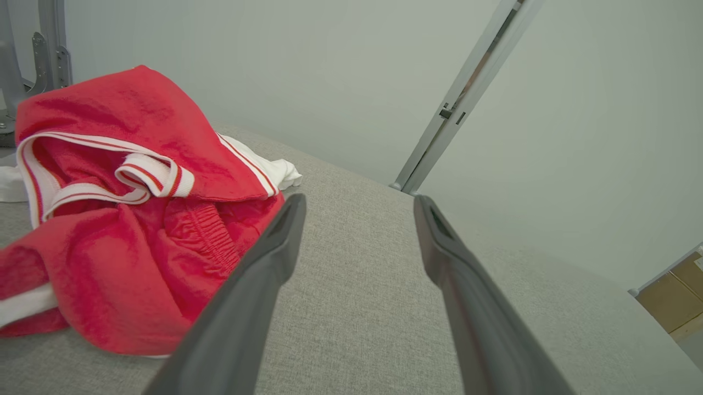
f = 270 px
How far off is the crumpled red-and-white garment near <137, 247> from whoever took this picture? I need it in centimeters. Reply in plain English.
Its depth is about 16.5 centimeters.
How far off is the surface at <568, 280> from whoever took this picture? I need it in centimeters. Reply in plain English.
Its depth is about 47.5 centimeters.
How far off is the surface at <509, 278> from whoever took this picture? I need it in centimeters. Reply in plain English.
Its depth is about 38.7 centimeters.
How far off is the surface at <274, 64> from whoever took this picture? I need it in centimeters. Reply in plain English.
Its depth is about 64.9 centimeters.
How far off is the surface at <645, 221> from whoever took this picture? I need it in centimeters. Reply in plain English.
Its depth is about 79.9 centimeters.
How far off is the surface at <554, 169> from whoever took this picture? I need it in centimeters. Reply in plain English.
Its depth is about 73.7 centimeters.
